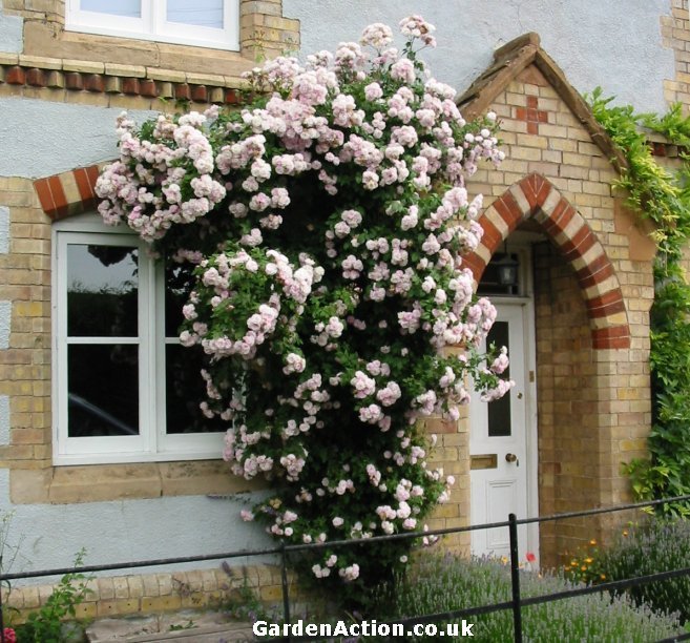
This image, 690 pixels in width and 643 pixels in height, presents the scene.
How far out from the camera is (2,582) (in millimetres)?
5695

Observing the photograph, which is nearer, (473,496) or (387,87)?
(387,87)

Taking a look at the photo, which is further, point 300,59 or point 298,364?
point 300,59

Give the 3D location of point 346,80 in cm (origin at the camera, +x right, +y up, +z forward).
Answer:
(1, 157, 636)

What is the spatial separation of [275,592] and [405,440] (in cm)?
129

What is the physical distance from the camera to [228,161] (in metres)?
5.72

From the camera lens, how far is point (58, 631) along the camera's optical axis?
5504mm

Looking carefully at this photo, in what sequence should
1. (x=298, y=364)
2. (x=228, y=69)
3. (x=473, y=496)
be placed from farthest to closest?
(x=473, y=496) > (x=228, y=69) > (x=298, y=364)

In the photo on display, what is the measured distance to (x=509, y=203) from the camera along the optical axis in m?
7.10

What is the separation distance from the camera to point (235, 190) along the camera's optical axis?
588 centimetres

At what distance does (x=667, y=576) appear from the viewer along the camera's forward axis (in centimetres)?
521

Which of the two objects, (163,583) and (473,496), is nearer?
(163,583)

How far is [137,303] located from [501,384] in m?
2.39

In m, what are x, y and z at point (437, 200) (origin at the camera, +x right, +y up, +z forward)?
(0.56, 0.74, 5.93)

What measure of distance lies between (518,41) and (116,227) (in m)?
3.32

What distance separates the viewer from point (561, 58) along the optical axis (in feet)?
25.9

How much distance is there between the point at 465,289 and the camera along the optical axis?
19.2 ft

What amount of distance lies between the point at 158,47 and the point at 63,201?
1.26 meters

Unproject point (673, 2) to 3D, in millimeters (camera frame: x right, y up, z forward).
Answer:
(2869, 2782, 8508)

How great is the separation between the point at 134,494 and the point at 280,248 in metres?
1.77

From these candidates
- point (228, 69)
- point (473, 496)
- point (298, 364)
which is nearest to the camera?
point (298, 364)

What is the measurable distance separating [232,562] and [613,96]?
15.6ft

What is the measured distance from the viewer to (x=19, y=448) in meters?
5.80
